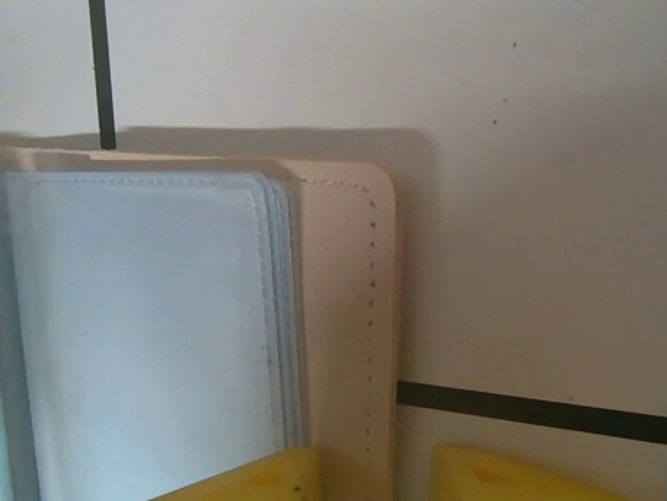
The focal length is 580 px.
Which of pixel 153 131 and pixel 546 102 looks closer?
pixel 546 102

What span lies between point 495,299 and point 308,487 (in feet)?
0.124

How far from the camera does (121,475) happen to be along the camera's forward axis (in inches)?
4.40

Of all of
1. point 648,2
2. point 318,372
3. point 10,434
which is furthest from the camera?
point 10,434

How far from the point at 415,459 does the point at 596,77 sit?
0.205ft

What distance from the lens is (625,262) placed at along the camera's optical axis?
0.241 feet

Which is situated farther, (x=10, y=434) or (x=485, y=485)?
(x=10, y=434)

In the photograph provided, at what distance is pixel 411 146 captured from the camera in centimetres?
8.4

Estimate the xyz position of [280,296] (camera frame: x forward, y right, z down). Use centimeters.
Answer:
(9.0, -0.8, 0.7)

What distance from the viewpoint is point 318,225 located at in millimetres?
86

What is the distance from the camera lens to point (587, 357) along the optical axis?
77 mm

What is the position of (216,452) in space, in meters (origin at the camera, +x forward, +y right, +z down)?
(0.100, -0.020, 0.035)

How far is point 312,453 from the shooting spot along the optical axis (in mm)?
86

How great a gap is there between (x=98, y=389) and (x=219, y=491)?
0.153 feet

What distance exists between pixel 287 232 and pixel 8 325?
69 millimetres

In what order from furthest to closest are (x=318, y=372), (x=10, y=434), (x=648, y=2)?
1. (x=10, y=434)
2. (x=318, y=372)
3. (x=648, y=2)

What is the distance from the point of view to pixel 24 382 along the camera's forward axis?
0.121m

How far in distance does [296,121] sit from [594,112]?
0.145 ft

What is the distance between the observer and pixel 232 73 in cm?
9.6

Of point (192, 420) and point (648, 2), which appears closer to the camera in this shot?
point (648, 2)

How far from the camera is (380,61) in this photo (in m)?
0.085

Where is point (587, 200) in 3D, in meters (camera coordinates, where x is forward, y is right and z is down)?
(0.075, 0.034, -0.007)

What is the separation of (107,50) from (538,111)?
0.078 meters
